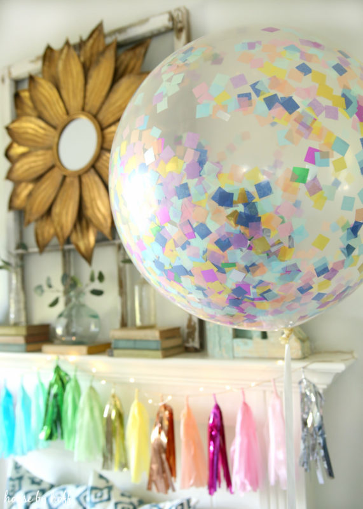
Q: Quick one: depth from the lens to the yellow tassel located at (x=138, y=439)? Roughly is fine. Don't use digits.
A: Eight feet
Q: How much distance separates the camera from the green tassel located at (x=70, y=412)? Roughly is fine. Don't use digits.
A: Eight feet
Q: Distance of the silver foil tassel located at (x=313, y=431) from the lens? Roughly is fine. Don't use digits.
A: Seven feet
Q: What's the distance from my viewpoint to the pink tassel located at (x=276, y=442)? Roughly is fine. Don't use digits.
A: Seven feet
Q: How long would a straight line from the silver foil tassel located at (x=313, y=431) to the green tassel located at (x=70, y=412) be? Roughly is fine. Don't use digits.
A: Three feet
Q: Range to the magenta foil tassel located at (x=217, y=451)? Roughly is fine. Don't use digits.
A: Seven feet
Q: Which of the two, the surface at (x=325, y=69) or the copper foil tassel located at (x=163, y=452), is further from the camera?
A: The copper foil tassel located at (x=163, y=452)
